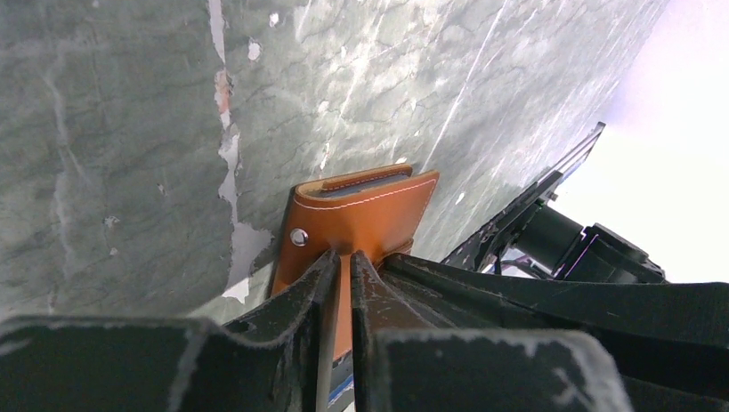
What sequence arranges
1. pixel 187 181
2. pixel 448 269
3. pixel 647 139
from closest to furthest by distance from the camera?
1. pixel 187 181
2. pixel 448 269
3. pixel 647 139

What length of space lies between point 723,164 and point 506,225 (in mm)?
392

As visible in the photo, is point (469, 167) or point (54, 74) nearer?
point (54, 74)

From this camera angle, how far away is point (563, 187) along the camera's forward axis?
718 millimetres

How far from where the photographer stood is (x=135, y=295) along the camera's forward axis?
0.104 metres

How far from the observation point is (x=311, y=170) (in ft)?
0.433

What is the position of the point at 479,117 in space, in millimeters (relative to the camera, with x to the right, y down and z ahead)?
(65, -50, 218)

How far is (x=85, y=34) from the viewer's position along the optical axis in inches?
2.59

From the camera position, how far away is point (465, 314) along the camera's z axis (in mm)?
153

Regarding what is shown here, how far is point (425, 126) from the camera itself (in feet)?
0.580

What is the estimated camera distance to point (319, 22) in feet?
0.333

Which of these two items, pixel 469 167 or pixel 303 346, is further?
pixel 469 167

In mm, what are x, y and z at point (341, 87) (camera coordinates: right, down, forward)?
(-7, -37, 121)

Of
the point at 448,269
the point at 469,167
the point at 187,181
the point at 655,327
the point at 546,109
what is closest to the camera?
the point at 187,181

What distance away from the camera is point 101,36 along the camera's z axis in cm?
6.8

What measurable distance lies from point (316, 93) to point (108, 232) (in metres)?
0.066

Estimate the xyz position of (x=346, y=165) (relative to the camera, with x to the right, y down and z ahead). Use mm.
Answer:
(-7, -15, 146)

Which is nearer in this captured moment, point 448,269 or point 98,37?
point 98,37

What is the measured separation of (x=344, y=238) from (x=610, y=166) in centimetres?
66.6

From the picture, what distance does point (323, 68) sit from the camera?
4.38 inches

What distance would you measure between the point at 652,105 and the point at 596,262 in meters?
0.337

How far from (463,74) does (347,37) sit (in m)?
0.083
